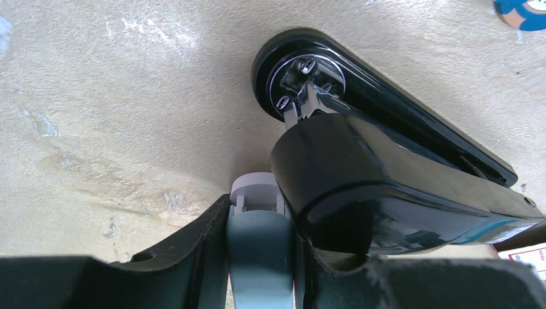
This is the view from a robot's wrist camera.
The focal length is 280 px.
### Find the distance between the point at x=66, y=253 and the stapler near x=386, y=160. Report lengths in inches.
8.8 inches

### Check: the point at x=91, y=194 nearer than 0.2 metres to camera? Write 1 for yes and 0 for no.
1

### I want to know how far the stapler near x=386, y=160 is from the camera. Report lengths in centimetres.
6.3 centimetres

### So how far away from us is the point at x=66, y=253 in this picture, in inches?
7.5 inches

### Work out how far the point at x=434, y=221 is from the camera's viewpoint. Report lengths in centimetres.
7.5 centimetres

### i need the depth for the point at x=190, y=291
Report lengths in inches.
2.7 inches

